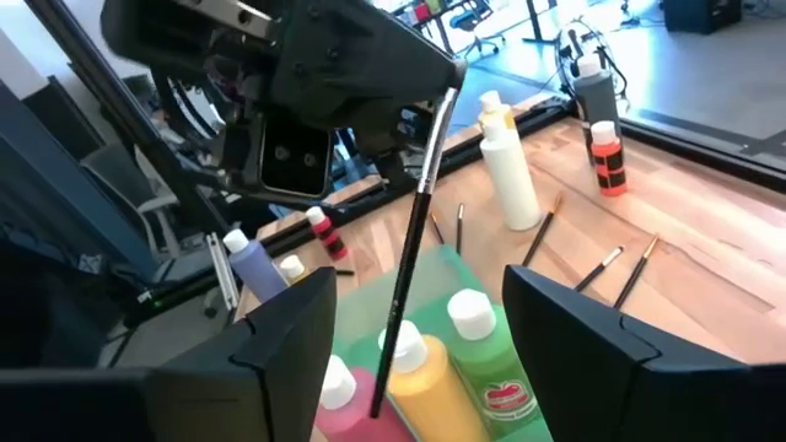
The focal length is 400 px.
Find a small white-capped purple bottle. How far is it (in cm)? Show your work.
Position in the image: (254, 269)
Endpoints: (237, 274), (267, 254)
Span in pixels = sqrt((267 - 237)^2 + (274 - 254)^2) = 36 px
Physical span ≈ 4.8 cm
Depth = focal length * physical span / span in pixels = 400 * 4.8 / 36 = 53.3 cm
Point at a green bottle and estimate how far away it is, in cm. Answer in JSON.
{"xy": [486, 361], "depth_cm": 25.4}
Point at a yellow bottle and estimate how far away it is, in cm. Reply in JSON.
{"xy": [292, 269], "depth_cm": 55.5}
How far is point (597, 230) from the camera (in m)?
0.50
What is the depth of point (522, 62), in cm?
399.3
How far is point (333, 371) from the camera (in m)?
0.26
